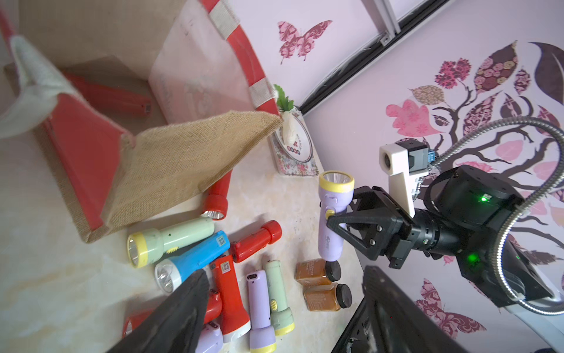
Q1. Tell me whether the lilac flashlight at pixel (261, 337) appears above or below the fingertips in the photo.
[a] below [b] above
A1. a

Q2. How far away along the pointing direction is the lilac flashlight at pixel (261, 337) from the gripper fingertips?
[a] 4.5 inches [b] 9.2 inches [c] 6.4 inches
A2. a

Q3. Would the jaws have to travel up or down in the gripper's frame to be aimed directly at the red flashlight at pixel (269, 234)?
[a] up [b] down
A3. b

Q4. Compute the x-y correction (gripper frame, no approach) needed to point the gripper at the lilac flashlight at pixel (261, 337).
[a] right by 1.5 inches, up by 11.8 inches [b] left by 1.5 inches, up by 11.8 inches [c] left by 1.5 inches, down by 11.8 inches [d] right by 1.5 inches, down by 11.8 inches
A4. c

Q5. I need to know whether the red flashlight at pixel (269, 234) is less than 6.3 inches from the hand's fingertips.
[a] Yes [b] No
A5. b

